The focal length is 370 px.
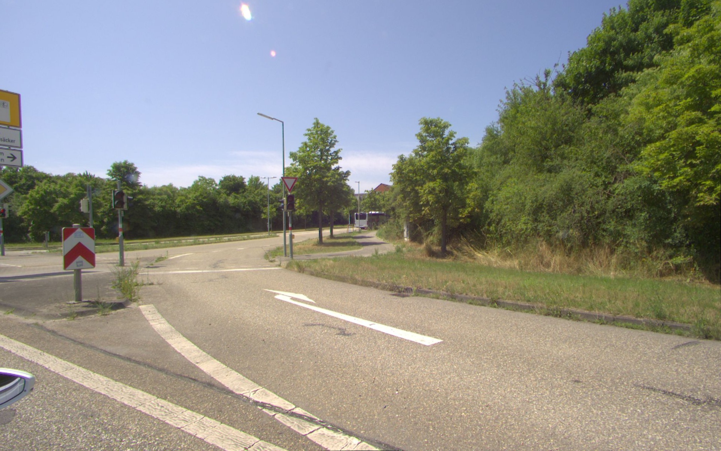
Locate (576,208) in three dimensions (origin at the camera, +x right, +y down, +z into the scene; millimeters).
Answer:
(7635, -797, 13043)

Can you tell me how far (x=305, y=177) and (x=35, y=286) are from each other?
2129cm

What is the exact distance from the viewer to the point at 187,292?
8968 millimetres

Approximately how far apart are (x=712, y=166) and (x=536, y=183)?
619 cm

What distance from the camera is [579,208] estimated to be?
12621mm

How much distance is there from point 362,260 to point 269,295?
7.30 meters

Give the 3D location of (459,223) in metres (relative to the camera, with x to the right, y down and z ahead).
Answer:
(4.43, -0.40, 16.65)

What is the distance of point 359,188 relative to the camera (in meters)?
53.9

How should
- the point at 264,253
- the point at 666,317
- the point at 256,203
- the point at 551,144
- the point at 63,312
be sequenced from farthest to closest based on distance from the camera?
the point at 256,203
the point at 264,253
the point at 551,144
the point at 63,312
the point at 666,317

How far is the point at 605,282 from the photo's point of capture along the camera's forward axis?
368 inches

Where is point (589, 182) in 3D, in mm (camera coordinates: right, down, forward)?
(8015, -1693, 12925)

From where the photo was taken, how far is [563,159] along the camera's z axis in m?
16.1

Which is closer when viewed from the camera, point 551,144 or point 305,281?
point 305,281

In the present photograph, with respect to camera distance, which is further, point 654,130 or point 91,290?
point 654,130

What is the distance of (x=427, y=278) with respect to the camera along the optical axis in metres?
10.1

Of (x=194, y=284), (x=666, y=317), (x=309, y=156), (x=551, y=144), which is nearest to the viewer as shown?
(x=666, y=317)

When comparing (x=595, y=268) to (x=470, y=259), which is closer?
(x=595, y=268)

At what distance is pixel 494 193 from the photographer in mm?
18074

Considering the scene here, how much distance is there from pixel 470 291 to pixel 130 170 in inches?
2332

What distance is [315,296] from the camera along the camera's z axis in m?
8.42

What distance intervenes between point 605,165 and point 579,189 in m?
1.80

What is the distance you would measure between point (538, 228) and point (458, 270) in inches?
169

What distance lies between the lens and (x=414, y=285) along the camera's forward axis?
9.14 meters
